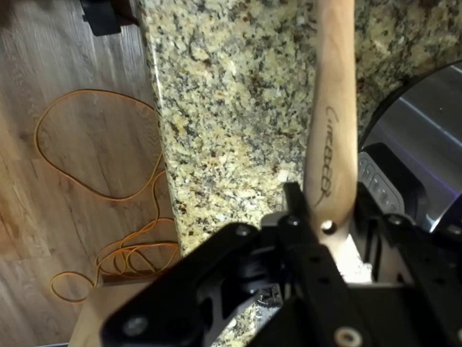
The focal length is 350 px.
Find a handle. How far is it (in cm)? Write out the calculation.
Location: (330, 174)
Opposite edges: (309, 126), (356, 129)
Size in pixels = sqrt((356 - 309)**2 + (129 - 126)**2) = 47 px
Actual size ~ 2.0 cm
Distance = focal length * actual size / size in pixels = 350 * 2.0 / 47 = 14.9 cm
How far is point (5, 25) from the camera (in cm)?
107.2
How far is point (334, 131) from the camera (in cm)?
14.8
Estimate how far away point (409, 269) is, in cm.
9.4
